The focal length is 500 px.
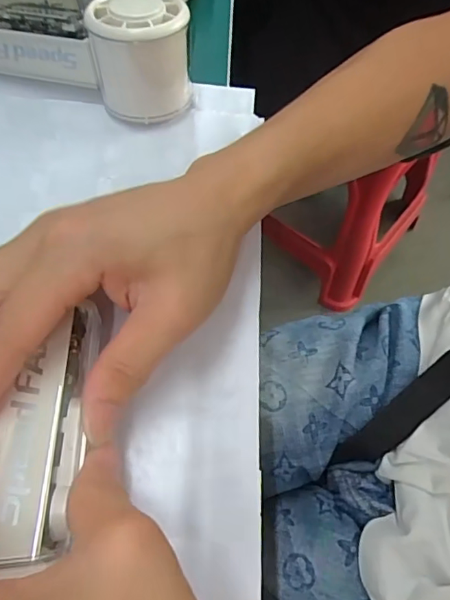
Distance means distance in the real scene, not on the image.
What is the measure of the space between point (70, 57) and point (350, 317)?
279 millimetres

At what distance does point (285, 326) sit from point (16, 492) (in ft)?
0.83

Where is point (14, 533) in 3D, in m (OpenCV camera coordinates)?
(-0.069, 0.076, 0.170)

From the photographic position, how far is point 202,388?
235mm

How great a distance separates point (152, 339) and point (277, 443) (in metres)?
0.19

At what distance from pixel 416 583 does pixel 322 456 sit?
0.09 metres

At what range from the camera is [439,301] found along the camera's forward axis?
406 mm

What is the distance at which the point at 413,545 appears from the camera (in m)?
0.31

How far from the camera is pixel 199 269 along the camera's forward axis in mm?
200

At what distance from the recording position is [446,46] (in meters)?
0.28

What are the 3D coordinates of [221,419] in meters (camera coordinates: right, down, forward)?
(-0.002, 0.053, 0.228)

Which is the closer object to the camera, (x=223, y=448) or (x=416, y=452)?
(x=223, y=448)

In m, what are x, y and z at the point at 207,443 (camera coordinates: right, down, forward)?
(-0.007, 0.062, 0.223)

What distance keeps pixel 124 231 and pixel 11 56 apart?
190 millimetres

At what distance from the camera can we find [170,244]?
192 millimetres

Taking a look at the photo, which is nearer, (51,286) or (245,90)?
(51,286)

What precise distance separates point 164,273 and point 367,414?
0.751 feet

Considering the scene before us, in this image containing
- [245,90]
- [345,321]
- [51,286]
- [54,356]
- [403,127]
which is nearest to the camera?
[51,286]

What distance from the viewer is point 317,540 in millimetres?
342

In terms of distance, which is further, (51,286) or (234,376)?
(234,376)

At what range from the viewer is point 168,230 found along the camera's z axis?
192 mm

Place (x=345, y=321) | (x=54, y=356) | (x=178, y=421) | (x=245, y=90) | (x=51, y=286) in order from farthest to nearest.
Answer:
(x=345, y=321) > (x=245, y=90) > (x=178, y=421) > (x=54, y=356) > (x=51, y=286)

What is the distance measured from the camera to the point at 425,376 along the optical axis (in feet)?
1.19
